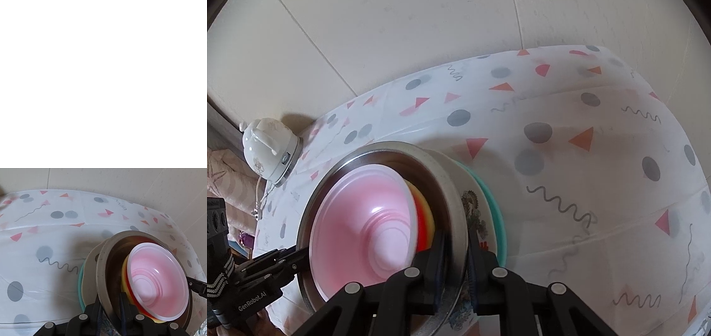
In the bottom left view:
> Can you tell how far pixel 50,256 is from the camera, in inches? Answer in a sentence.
Seen from the camera, pixel 50,256 lies at a depth of 6.9 in.
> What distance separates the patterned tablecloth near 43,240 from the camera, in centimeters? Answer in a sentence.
The z-distance from the camera to the patterned tablecloth near 43,240 is 18.6 cm.
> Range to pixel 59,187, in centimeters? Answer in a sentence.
Pixel 59,187 sits 30.5 cm from the camera.
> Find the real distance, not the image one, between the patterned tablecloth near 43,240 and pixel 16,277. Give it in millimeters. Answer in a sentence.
The actual distance between the patterned tablecloth near 43,240 and pixel 16,277 is close to 83 mm.
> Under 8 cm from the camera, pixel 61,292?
nope
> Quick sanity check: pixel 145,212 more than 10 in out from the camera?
yep
